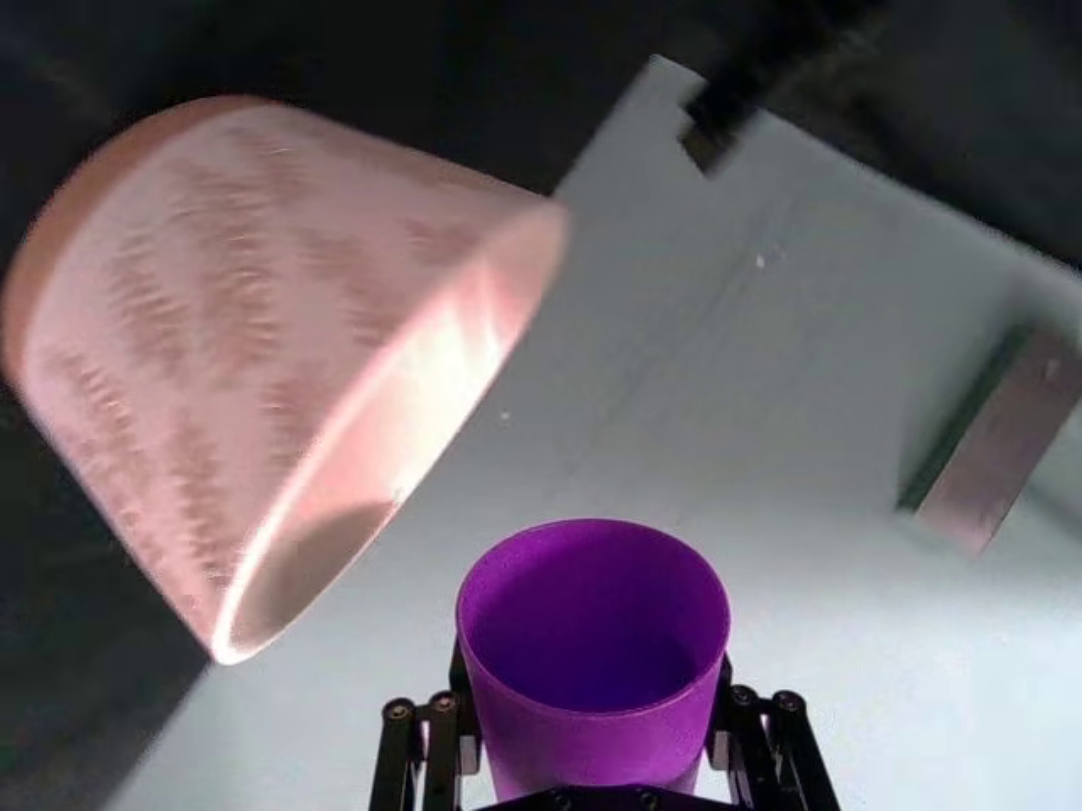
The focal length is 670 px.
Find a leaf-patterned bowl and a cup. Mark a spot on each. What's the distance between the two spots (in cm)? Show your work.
Leaf-patterned bowl: pixel (264, 303), depth: about 11.1 cm
Cup: pixel (595, 617), depth: about 15.9 cm
Gap across the image: about 9.0 cm
Depth gap = 15.9 - 11.1 = 4.8 cm
Straight-line distance = sqrt(gap across the image^2 + depth gap^2) = sqrt(9.0^2 + 4.8^2) = 10.2 cm
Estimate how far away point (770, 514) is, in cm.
76.7
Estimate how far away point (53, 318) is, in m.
0.124
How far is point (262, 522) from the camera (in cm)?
10.7
